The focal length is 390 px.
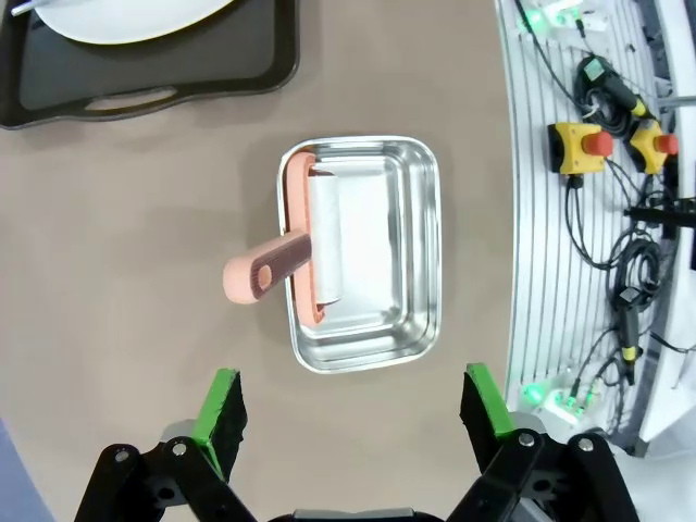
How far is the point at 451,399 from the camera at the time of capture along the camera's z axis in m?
0.42

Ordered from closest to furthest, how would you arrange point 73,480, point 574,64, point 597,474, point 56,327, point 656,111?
point 597,474 → point 56,327 → point 73,480 → point 574,64 → point 656,111

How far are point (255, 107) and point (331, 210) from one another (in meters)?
0.12

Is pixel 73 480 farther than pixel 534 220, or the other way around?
pixel 534 220

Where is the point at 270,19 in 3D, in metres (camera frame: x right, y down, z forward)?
(-0.067, -0.217, 0.294)

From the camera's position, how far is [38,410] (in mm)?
306

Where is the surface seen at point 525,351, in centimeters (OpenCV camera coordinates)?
(30.5, 14.5, 61.7)

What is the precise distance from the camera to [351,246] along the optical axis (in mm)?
356

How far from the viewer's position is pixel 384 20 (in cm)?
32.1

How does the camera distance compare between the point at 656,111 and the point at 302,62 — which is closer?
the point at 302,62

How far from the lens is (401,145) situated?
30.2cm

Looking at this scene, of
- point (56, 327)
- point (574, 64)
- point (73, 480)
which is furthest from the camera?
point (574, 64)

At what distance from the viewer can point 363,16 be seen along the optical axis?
31.7cm

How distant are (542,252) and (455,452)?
1.133 feet

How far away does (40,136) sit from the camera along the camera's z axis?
266mm

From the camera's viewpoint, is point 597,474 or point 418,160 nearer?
point 597,474

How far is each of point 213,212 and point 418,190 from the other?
6.99 inches

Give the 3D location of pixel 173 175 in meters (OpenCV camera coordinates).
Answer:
(-0.147, -0.077, 0.307)

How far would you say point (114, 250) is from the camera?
305 millimetres

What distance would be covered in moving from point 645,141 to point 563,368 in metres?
0.45

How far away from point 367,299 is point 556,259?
404mm

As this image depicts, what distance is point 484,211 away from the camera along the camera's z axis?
0.38m

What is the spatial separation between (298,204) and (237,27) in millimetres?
174
